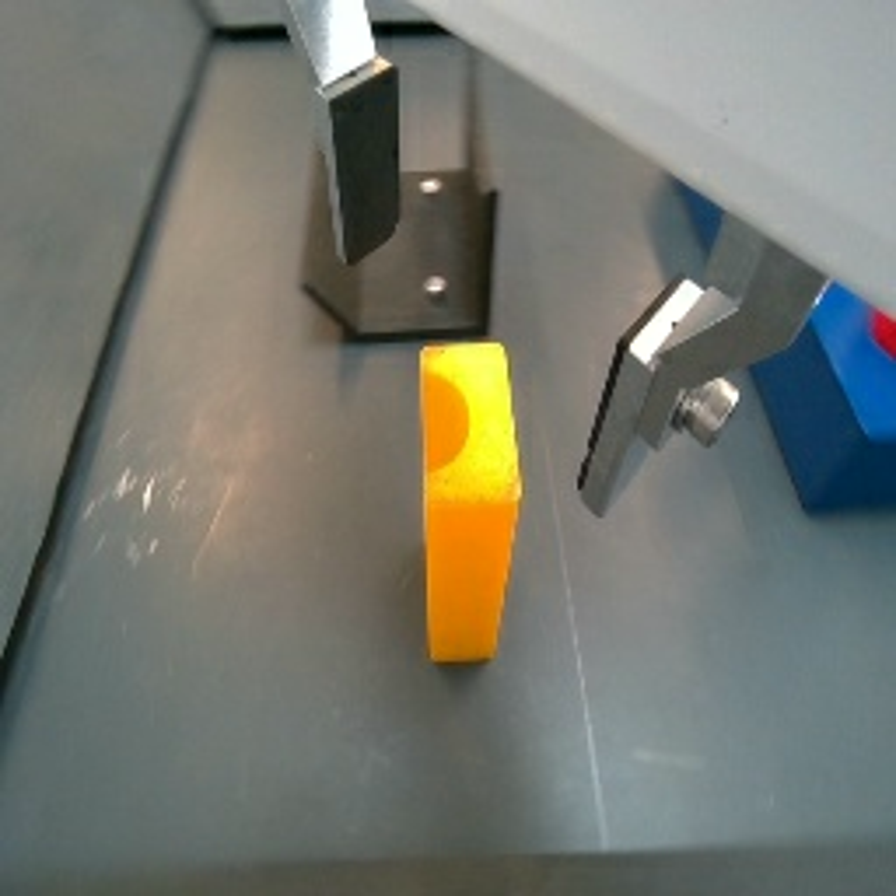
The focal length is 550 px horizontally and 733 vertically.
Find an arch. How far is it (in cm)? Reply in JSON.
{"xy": [467, 498], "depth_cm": 16.1}
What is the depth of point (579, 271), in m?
0.355
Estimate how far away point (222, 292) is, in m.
0.348
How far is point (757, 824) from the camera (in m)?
0.212
